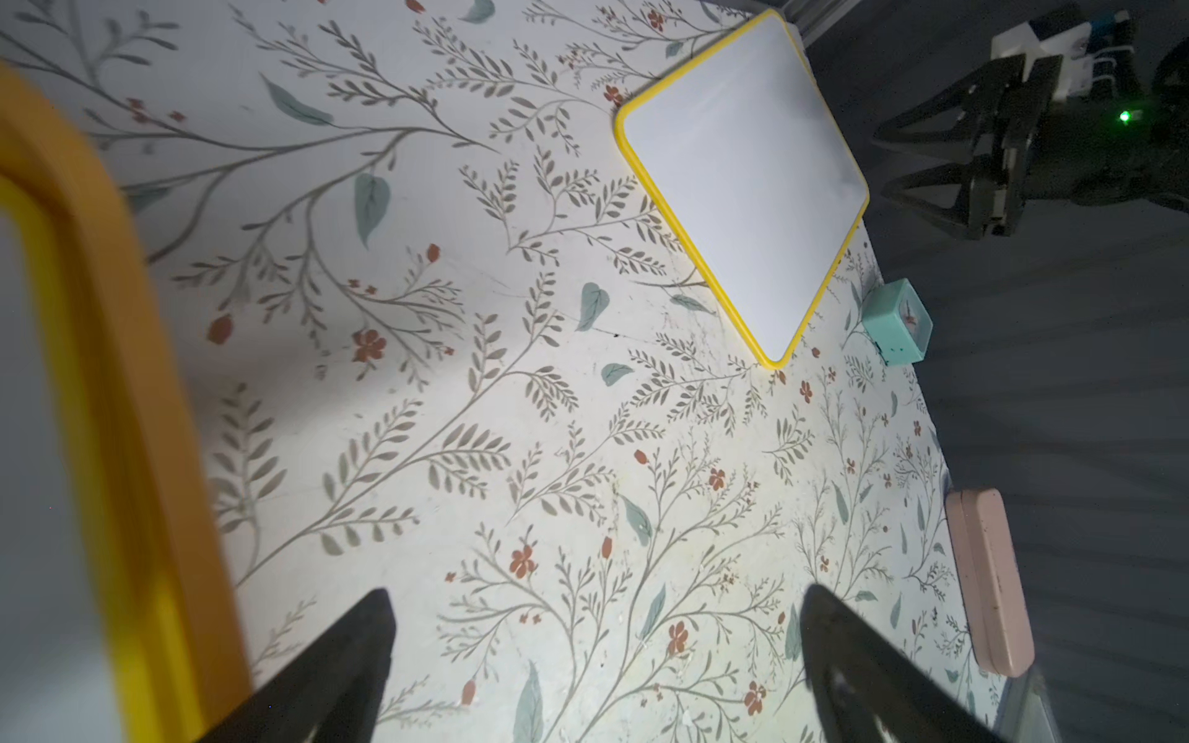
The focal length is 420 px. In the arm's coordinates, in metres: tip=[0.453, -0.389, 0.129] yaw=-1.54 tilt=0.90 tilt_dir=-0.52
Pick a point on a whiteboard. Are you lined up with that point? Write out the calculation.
Whiteboard: at (728, 137)
Where the gripper would land, going straight down: (462, 553)
Error right in the image ~ 0.190 m
Error up in the image ~ 0.283 m
Image right, in the arm's axes = (cos(yaw), sin(yaw)) = (cos(-1.54), sin(-1.54)) = (0.031, -1.000)
Image up, in the arm's axes = (-sin(yaw), cos(yaw)) = (1.000, 0.031)
Move = error right * image right + error up * image up = 0.190 * (0.031, -1.000) + 0.283 * (1.000, 0.031) = (0.289, -0.181) m
Target = tip + move = (0.453, -0.389) + (0.289, -0.181) = (0.742, -0.570) m
Length of the move = sqrt(0.289**2 + (-0.181)**2) = 0.341 m
Lined up (within 0.02 m)? 0.341 >= 0.02, so no
